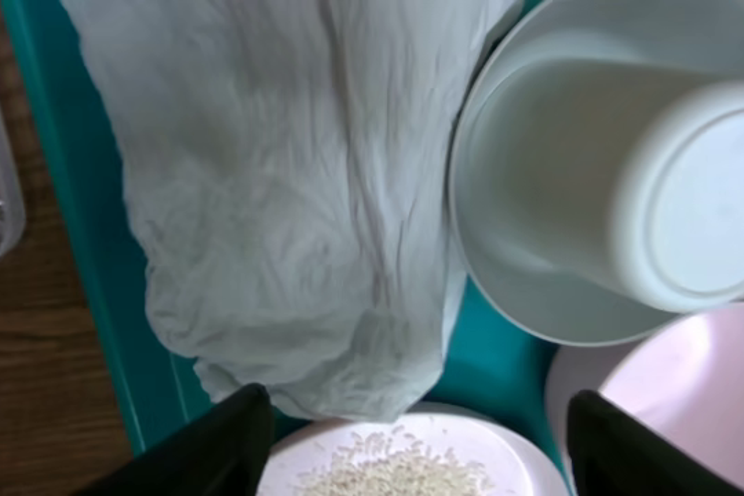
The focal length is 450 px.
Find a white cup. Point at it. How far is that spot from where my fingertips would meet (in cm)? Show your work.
Where the fingertips would meet: at (417, 408), depth ≈ 9.5 cm
White cup: at (648, 192), depth ≈ 9.7 cm
Ahead = object depth - fingertip depth = 9.7 - 9.5 = 0.2 cm
Right of the fingertips ≈ 5.0 cm
Down from the fingertips ≈ -4.6 cm
Straight-line distance = √(ahead² + right² + down²) = √(0.2² + 5.0² + (-4.6)²) = 6.8 cm
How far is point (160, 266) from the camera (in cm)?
14.5
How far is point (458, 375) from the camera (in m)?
0.207
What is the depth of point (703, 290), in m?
0.110
